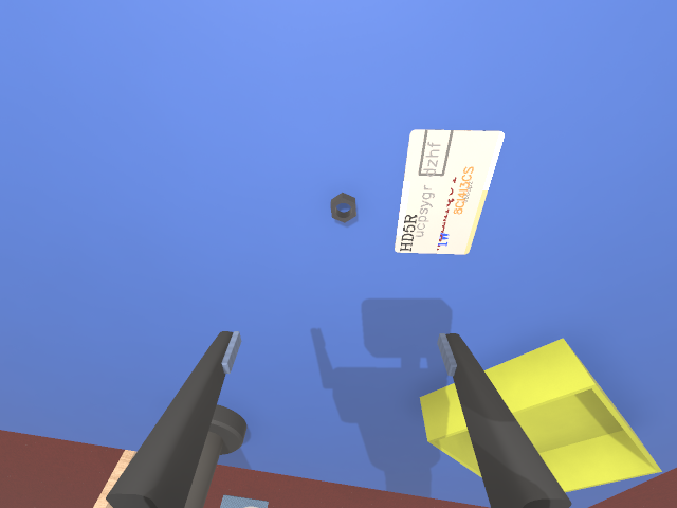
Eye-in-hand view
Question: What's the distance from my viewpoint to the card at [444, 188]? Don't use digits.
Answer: Twenty centimetres

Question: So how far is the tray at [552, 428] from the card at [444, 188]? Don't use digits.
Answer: Thirty-four centimetres

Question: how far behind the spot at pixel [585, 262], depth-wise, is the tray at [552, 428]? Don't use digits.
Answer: Thirteen centimetres

